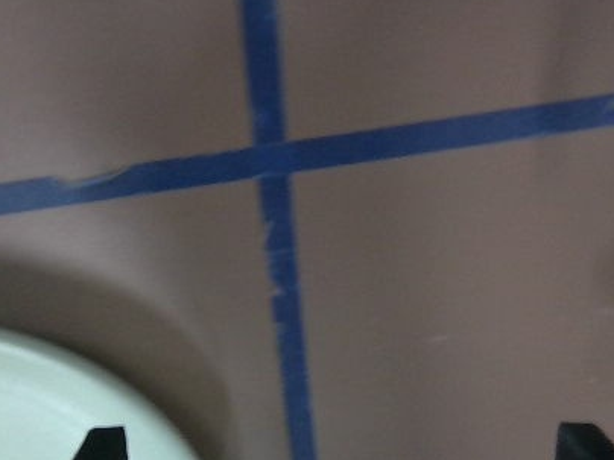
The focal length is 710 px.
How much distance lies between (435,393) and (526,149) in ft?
0.305

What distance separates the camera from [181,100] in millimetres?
197

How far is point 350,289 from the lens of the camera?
0.229 metres

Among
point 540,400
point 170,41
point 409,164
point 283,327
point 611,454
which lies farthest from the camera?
point 540,400

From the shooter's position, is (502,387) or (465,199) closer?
(465,199)

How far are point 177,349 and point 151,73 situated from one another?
0.299 ft

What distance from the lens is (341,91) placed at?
20.0cm

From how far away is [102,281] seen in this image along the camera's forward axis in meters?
0.220

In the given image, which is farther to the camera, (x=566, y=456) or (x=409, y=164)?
(x=409, y=164)

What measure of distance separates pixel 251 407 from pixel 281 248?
2.52 inches

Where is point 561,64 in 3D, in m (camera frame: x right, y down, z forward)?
(0.071, -0.046, 0.203)

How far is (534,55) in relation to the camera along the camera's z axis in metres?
0.201

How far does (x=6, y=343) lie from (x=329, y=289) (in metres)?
0.098

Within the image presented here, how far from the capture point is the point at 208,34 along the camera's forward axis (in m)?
0.190

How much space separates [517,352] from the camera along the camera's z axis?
0.810 feet

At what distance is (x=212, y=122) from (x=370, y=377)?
0.105m

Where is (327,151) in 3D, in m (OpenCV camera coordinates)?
(0.006, -0.023, 0.208)

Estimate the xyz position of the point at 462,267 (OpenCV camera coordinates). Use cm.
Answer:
(5.0, 1.2, 22.9)

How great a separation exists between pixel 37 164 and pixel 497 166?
0.440 feet

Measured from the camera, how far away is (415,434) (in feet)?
0.853

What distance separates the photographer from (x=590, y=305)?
0.241 m

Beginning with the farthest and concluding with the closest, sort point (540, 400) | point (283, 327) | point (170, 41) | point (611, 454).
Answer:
point (540, 400) > point (283, 327) > point (170, 41) > point (611, 454)
